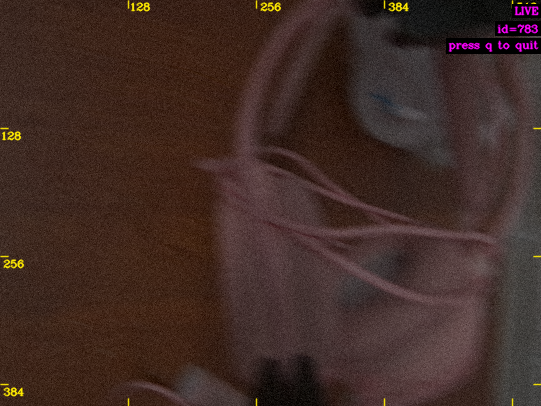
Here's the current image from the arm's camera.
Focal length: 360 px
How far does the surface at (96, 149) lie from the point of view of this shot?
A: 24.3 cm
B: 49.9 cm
A: 24.3 cm
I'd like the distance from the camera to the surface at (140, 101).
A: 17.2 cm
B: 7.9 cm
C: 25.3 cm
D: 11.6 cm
C: 25.3 cm
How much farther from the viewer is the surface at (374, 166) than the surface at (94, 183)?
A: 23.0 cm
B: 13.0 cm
B: 13.0 cm
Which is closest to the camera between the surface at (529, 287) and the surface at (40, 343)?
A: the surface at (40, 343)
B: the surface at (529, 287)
A: the surface at (40, 343)
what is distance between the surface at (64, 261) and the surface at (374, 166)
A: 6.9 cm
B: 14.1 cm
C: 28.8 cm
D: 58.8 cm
C: 28.8 cm
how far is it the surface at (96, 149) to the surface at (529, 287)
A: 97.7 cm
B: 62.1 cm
B: 62.1 cm
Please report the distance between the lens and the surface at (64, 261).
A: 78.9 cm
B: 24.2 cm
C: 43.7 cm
B: 24.2 cm
